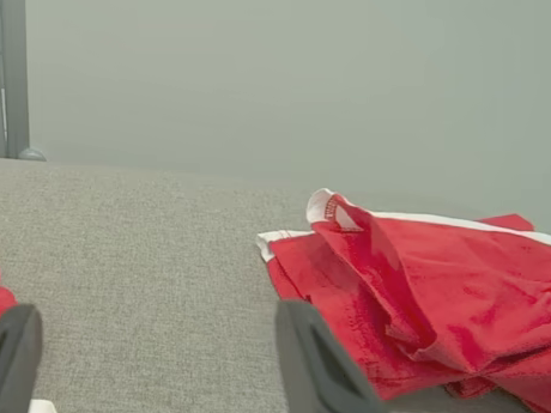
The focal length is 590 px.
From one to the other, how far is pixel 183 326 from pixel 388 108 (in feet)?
1.842

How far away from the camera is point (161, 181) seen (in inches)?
18.04

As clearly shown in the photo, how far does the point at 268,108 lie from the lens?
766 mm

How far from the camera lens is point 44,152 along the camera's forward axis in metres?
0.742

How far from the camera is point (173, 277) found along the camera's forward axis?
0.331 metres

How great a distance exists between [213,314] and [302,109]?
1.648 ft

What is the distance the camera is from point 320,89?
2.515 ft

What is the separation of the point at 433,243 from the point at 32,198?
24.9 centimetres

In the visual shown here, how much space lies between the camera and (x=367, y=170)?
2.738 ft

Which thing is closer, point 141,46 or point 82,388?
point 82,388

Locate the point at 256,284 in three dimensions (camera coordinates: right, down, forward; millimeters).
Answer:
(-11, 45, 345)

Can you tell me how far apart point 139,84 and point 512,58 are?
0.444 meters

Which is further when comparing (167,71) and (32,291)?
(167,71)

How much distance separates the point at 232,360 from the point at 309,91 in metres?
0.530

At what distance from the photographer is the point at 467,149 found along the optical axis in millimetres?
846

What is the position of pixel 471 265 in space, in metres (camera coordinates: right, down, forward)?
(0.094, 0.030, 0.318)

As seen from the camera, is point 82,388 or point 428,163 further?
point 428,163

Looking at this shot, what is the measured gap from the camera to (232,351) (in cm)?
29.0

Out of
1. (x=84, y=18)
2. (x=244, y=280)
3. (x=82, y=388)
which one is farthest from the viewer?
(x=84, y=18)

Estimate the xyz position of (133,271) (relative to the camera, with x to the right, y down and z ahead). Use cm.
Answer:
(-8.0, 3.6, 32.8)

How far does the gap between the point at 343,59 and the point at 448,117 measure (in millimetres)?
163

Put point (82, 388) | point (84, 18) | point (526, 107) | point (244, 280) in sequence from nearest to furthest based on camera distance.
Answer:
point (82, 388) → point (244, 280) → point (84, 18) → point (526, 107)

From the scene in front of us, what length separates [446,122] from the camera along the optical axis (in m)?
0.822
